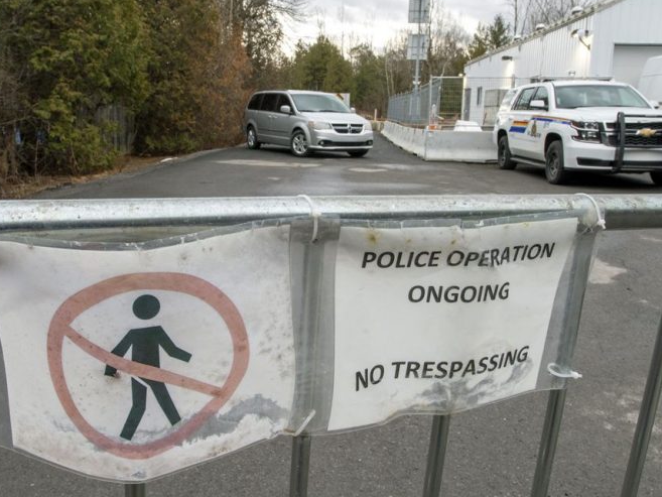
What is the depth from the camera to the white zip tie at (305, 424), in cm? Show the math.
Edge pixels: (315, 409), (295, 436)
Physical size parallel to the image plane ≈ 7.8 cm
Size in the image = √((315 − 295)² + (436 − 409)²) = 34 px
Focal length ≈ 580 px
Depth = focal length × physical size ÷ size in the image = 580 × 7.8 ÷ 34 = 133.1 cm
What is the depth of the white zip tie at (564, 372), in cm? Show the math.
Edge pixels: (546, 366), (582, 377)
Physical size parallel to the image plane ≈ 9.8 cm
Size in the image = √((582 − 546)² + (377 − 366)²) = 38 px
Depth = focal length × physical size ÷ size in the image = 580 × 9.8 ÷ 38 = 149.6 cm
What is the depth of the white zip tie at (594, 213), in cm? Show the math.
Edge pixels: (585, 193), (600, 230)
Physical size parallel to the image plane ≈ 9.9 cm
Size in the image = √((600 − 585)² + (230 − 193)²) = 40 px
Depth = focal length × physical size ÷ size in the image = 580 × 9.9 ÷ 40 = 143.6 cm
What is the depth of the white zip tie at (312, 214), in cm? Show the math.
Edge pixels: (301, 194), (315, 241)
Physical size parallel to the image plane ≈ 10.2 cm
Size in the image = √((315 − 301)² + (241 − 194)²) = 49 px
Depth = focal length × physical size ÷ size in the image = 580 × 10.2 ÷ 49 = 120.7 cm
